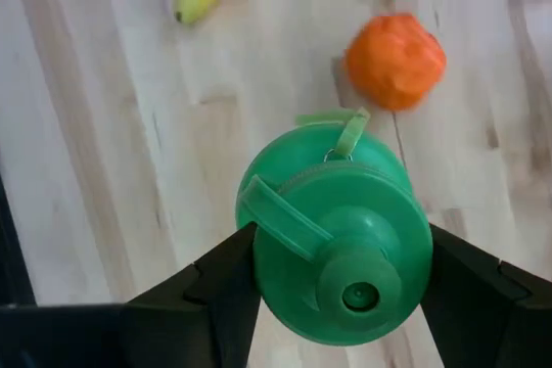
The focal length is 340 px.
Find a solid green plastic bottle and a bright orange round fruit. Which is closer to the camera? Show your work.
Solid green plastic bottle: pixel (334, 254), depth ≈ 6.9 cm
Bright orange round fruit: pixel (395, 59), depth ≈ 23.2 cm
Depths: 6.9 < 23.2
Answer: solid green plastic bottle
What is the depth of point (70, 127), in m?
0.300
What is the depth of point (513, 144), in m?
0.295
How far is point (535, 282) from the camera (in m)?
0.065
